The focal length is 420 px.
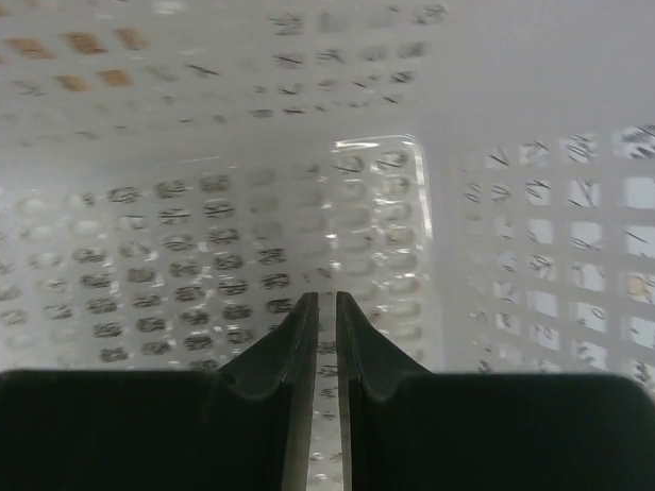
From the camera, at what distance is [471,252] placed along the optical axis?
0.540 feet

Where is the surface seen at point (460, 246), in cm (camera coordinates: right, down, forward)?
(5.2, 0.0, 16.4)

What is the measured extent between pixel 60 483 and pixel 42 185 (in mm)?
151

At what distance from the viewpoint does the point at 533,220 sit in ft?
0.540

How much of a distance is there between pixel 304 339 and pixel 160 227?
0.075 meters

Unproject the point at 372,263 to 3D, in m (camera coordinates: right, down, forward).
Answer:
(0.018, 0.007, 0.162)

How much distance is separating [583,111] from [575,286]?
0.229 feet

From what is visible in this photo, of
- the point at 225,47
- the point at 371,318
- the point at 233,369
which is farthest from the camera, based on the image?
the point at 225,47

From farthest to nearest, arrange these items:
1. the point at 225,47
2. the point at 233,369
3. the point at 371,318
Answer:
the point at 225,47, the point at 371,318, the point at 233,369

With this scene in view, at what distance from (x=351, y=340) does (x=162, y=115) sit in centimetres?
10.7

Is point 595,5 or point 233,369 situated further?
point 595,5

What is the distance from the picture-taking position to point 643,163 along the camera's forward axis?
0.164 metres

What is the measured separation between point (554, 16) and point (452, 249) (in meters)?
0.094

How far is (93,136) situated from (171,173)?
3.0 cm

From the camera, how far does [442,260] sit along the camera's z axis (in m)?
0.164

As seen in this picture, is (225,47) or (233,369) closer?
(233,369)

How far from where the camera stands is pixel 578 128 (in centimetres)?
16.0

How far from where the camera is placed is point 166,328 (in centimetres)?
16.0

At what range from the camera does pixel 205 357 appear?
16.3 centimetres

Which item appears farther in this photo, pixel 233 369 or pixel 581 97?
pixel 581 97

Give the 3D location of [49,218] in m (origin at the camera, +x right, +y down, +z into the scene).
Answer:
(-0.101, -0.010, 0.151)

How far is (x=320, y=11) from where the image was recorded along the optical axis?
0.147m

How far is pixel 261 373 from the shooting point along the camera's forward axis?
0.079 metres
